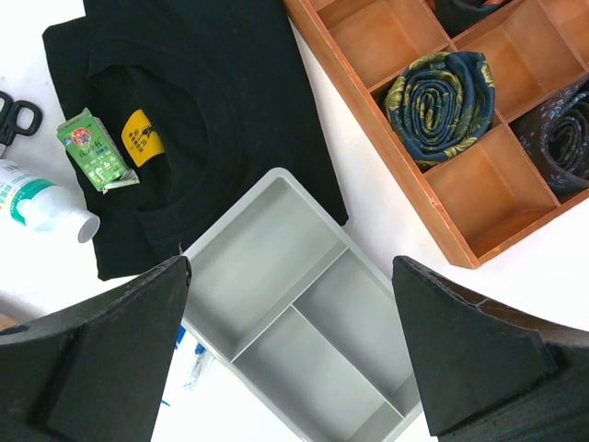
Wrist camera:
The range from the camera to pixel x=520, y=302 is 34.1 centimeters.
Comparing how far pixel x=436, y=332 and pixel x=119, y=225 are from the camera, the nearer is pixel x=436, y=332.
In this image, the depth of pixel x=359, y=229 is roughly 34.3 centimeters.
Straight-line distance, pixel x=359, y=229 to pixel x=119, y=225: 22.4 centimeters.
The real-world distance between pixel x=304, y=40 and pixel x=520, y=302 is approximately 32.7 centimeters.
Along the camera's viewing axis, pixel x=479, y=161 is 34.1 centimeters out.
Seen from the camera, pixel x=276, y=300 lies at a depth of 32.4 centimeters.
